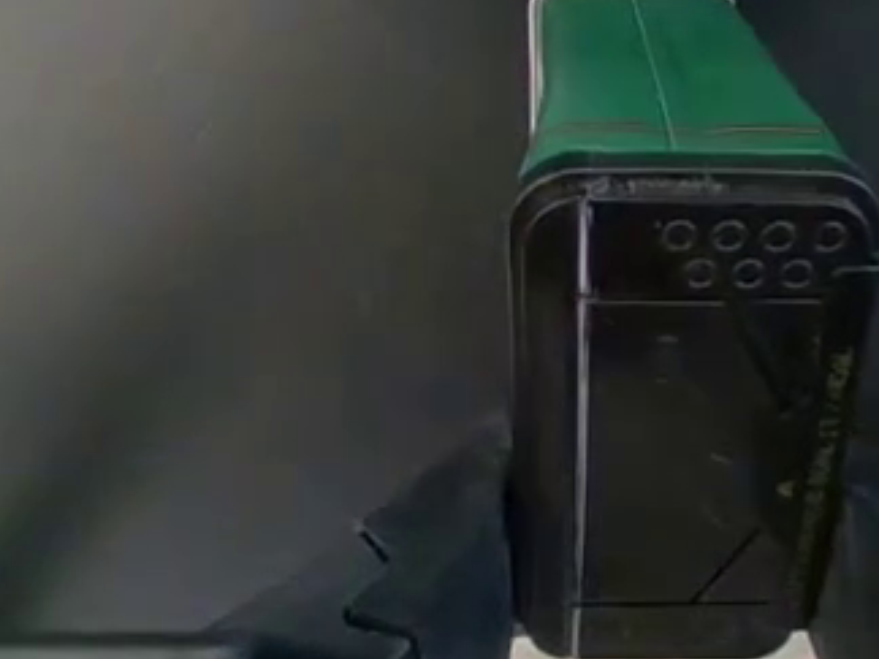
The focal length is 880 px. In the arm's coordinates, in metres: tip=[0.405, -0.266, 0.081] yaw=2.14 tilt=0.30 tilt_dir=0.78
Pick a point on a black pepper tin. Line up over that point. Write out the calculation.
Black pepper tin: at (693, 302)
Spot straight below the gripper: (648, 462)
Gap right in the image ~ -0.001 m
Gap up in the image ~ 0.036 m
Image right, in the arm's axes = (cos(yaw), sin(yaw)) = (cos(2.14), sin(2.14)) = (-0.539, 0.842)
Image up, in the arm's axes = (-sin(yaw), cos(yaw)) = (-0.842, -0.539)
Move = gap right * image right + gap up * image up = -0.001 * (-0.539, 0.842) + 0.036 * (-0.842, -0.539) = (-0.030, -0.020) m
New position = tip + move = (0.405, -0.266) + (-0.030, -0.020) = (0.375, -0.286) m
Length of the move = sqrt((-0.030)**2 + (-0.020)**2) = 0.036 m
Lined up before moving (within 0.02 m)? 0.036 >= 0.02, so no
